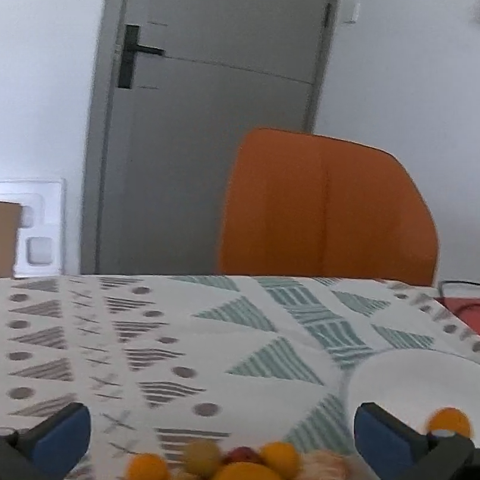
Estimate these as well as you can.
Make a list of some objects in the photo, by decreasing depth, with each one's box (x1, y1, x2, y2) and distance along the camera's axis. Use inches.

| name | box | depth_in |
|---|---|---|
| orange chair | [219, 128, 438, 286] | 29.9 |
| orange fruit | [426, 407, 472, 438] | 11.2 |
| dark red fruit | [223, 447, 262, 465] | 10.1 |
| brown round fruit | [182, 440, 222, 479] | 9.7 |

